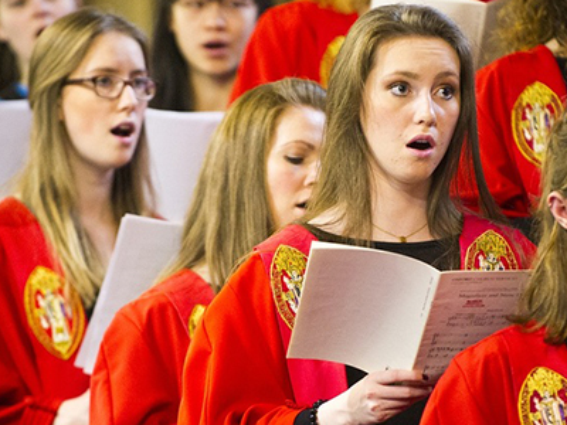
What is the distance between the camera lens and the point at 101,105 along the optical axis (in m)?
8.12

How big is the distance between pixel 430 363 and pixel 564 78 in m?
1.87

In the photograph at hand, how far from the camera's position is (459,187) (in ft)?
20.3

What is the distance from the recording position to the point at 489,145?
23.4ft

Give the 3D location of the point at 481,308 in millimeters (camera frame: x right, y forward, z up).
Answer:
(351, 5425, -170)

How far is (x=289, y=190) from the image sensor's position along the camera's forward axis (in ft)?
22.4

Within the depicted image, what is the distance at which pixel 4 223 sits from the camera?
796 centimetres

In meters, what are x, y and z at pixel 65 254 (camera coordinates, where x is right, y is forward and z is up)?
(-0.56, 7.85, -0.11)

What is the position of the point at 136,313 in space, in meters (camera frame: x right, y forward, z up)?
(-0.33, 6.91, -0.23)

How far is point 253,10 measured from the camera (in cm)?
961

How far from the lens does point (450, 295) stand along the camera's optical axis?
17.3ft

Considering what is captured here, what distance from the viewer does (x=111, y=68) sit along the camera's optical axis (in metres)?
8.18

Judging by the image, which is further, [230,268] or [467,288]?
[230,268]

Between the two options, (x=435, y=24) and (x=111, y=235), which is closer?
(x=435, y=24)

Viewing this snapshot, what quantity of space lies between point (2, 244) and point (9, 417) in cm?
54

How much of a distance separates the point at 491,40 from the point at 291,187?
3.40ft

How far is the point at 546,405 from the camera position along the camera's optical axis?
17.3ft

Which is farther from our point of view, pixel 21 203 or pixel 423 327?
pixel 21 203

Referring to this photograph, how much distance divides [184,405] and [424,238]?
59 cm

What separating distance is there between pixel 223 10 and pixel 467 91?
358 cm

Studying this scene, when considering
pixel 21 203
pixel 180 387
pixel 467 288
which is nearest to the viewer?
pixel 467 288

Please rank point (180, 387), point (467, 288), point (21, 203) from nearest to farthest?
1. point (467, 288)
2. point (180, 387)
3. point (21, 203)

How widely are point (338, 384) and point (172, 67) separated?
3880 millimetres
